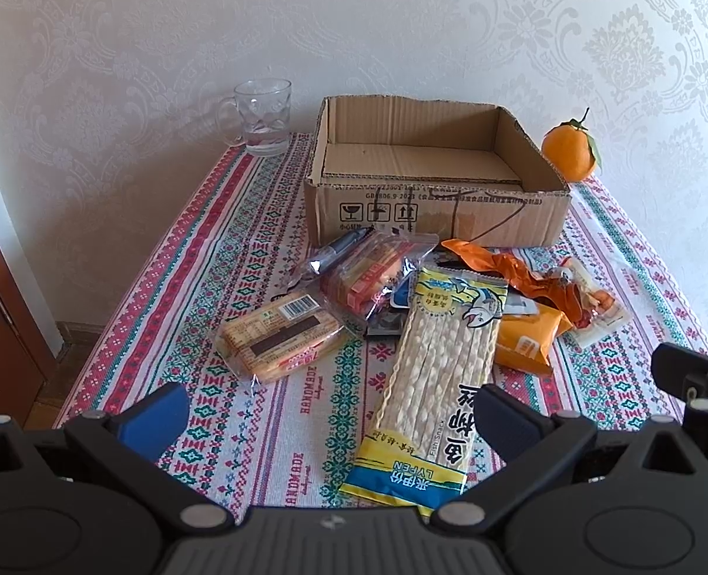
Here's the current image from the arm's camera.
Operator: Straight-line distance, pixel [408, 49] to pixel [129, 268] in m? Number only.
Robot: 0.671
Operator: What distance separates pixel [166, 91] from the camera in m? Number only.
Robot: 0.590
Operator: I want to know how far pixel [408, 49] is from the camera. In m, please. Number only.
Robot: 0.548
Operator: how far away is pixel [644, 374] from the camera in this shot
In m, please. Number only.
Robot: 0.303
